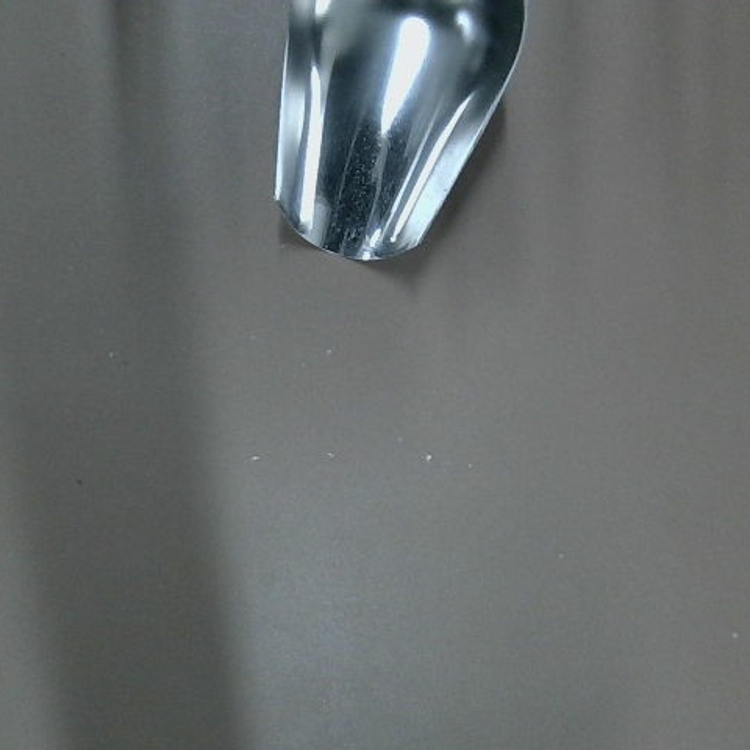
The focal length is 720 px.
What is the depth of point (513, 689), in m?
0.356
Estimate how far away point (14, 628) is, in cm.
34.3
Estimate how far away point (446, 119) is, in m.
0.313
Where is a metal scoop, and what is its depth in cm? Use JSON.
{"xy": [394, 85], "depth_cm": 31.1}
